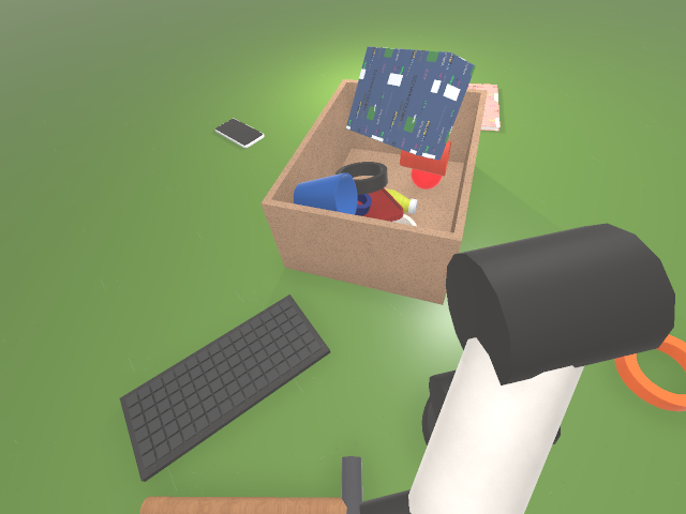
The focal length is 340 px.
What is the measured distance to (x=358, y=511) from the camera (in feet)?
1.331

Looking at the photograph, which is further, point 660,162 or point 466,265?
point 660,162

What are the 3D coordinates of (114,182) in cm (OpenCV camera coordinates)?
(-58.3, -19.0, 87.5)

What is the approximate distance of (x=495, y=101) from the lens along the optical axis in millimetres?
936

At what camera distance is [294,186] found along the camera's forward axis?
1.979ft

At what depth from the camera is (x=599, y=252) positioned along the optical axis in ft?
0.687

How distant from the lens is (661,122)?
0.839 metres

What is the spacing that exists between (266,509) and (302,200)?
0.420 m

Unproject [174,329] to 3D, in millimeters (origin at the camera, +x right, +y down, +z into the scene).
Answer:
(-296, 127, 602)

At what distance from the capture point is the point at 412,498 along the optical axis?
25.5 cm

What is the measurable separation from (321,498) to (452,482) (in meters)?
0.263

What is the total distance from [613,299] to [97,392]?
67.4 cm

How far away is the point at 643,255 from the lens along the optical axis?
0.205 meters

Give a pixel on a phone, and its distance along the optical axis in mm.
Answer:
(239, 133), 951 mm

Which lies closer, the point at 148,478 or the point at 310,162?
the point at 148,478

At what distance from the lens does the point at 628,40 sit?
1.110 m

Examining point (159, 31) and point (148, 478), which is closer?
point (148, 478)

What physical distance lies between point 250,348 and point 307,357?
0.096 m

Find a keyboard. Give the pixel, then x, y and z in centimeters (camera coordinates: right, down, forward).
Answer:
[218,384], at (-18.8, 19.3, 51.8)
